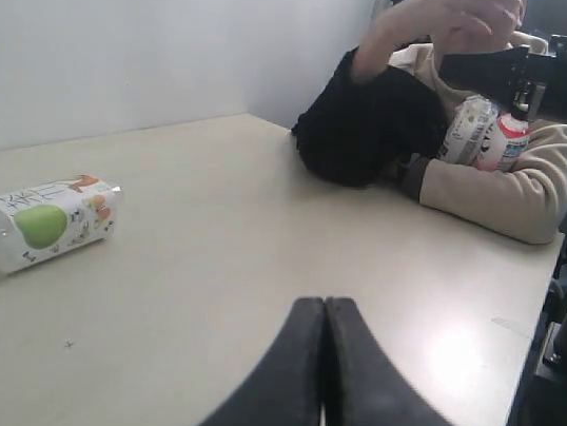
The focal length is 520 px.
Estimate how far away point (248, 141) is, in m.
0.982
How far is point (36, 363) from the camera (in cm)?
39.0
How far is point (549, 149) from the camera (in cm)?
85.6
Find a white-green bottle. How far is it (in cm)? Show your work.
Location: (38, 223)
Edges: (44, 185), (61, 253)
Size in pixels = sqrt((61 - 44)^2 + (253 - 185)^2) = 70 px
Actual size: about 6.9 cm
Depth = focal length * actual size / size in pixels = 520 * 6.9 / 70 = 51.3 cm
